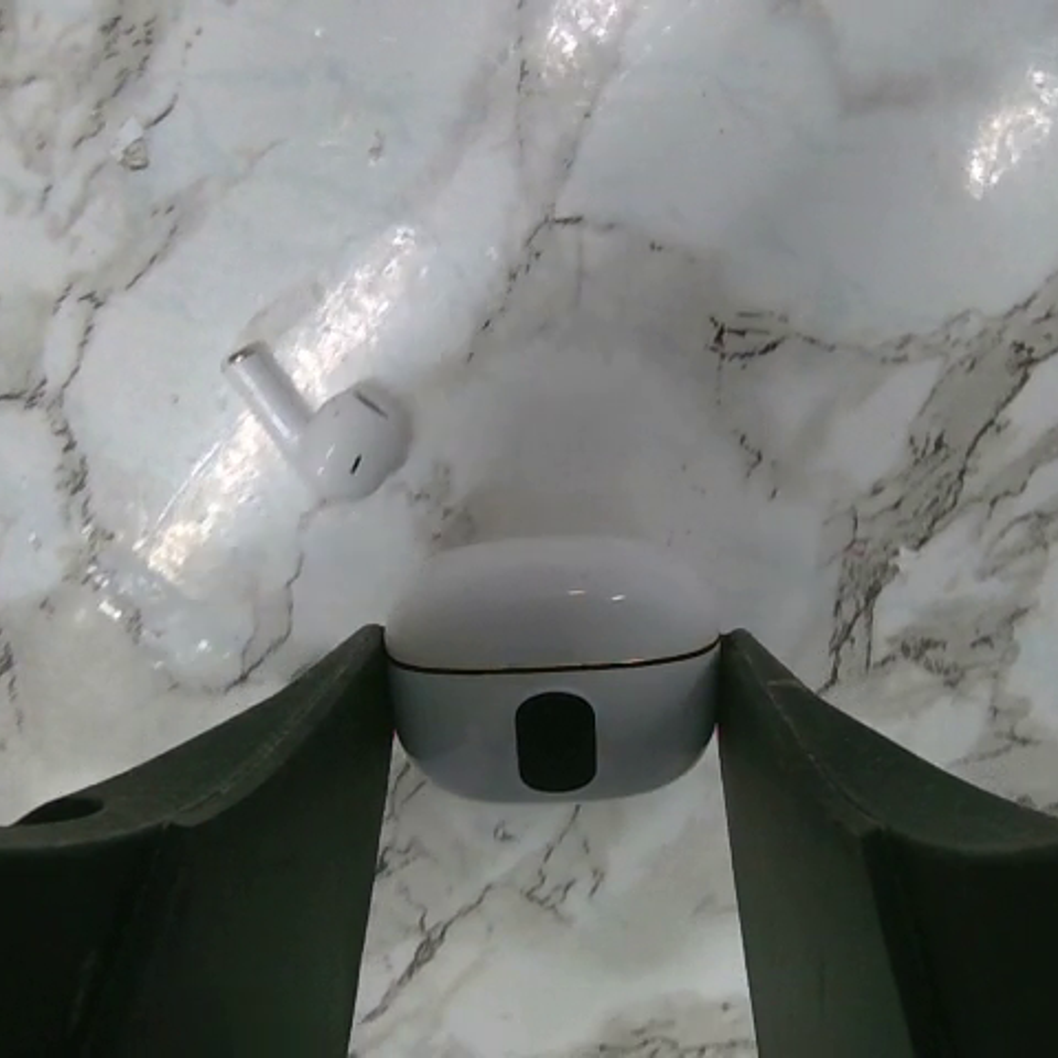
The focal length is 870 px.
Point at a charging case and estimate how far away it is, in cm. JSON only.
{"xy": [554, 660], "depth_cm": 12.8}
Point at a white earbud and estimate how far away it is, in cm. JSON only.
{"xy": [342, 446], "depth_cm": 14.0}
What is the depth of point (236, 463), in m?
0.151
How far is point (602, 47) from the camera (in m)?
0.132
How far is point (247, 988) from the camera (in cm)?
8.0
